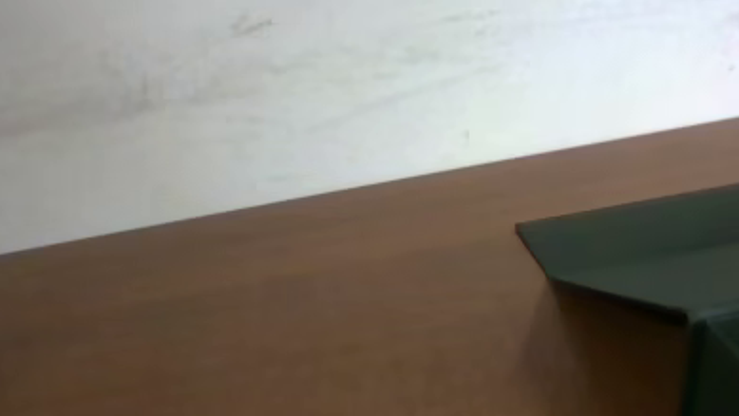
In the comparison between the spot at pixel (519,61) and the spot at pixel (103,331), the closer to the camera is the spot at pixel (103,331).
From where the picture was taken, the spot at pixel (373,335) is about 40.5 centimeters away.
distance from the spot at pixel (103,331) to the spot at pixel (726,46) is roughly 62.6 centimeters
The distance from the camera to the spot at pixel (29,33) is 54.4 centimeters.
